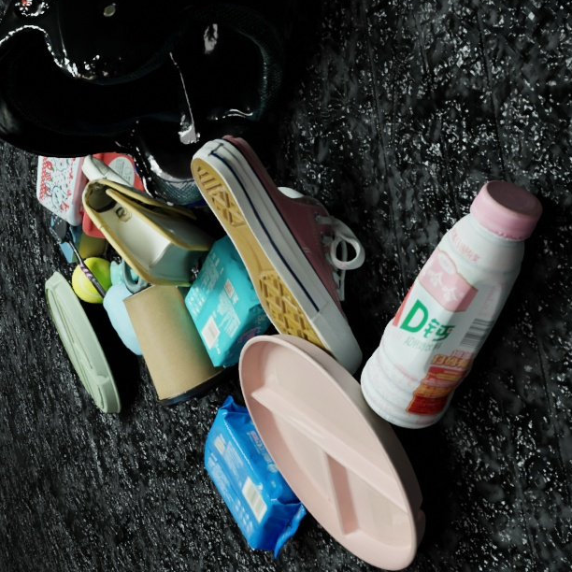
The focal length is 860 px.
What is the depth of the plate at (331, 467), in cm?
75.6
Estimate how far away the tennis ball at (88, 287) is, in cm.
120.8
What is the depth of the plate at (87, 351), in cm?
127.7
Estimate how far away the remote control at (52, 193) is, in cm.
116.3
